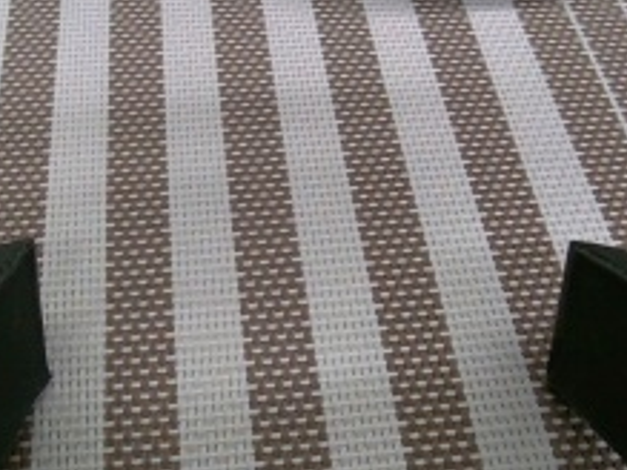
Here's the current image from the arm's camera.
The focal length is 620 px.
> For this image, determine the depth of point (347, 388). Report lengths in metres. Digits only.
0.099
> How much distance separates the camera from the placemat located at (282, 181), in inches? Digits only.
4.6
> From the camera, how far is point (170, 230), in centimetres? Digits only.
10.9
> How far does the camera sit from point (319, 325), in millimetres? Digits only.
104
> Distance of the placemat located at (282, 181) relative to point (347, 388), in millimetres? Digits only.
40
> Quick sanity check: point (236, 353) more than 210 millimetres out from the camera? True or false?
false
